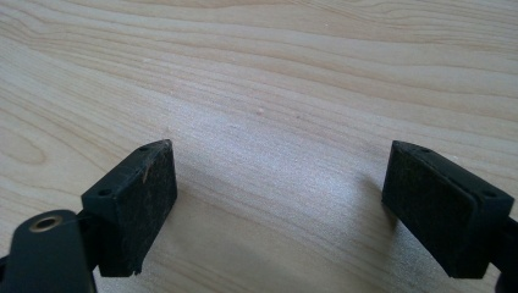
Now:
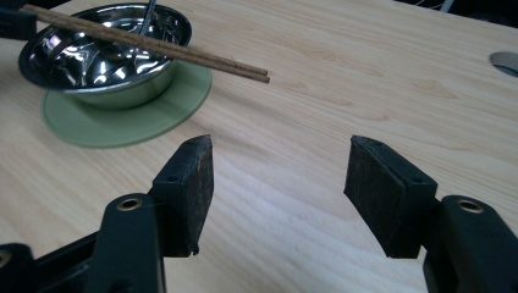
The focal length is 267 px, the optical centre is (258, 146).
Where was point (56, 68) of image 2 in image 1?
out of view
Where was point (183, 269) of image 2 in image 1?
out of view
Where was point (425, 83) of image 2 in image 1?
out of view
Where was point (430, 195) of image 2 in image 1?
on the gripper
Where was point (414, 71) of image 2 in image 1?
out of view
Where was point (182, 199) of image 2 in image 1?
on the gripper
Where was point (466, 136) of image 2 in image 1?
out of view
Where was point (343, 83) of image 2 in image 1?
out of view
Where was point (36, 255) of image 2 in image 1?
out of view
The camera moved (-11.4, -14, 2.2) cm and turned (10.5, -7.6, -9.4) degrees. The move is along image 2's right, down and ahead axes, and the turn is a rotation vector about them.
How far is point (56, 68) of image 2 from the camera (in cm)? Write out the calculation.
Same point in image 1: out of view, so can't triangulate
Depth by eye ≈ 22.2 cm
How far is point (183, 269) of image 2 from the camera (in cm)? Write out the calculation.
Same point in image 1: out of view, so can't triangulate
Depth by eye ≈ 15.8 cm
